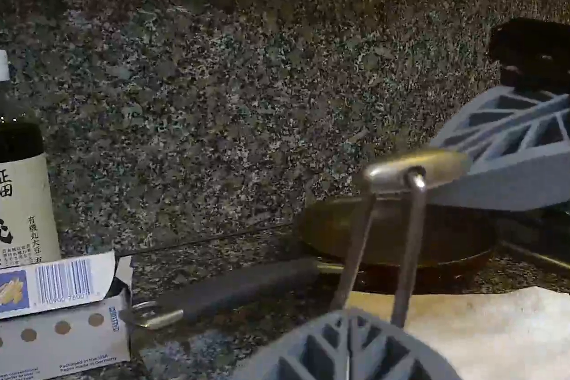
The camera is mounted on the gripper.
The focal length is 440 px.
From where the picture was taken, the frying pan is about 18 inches away.
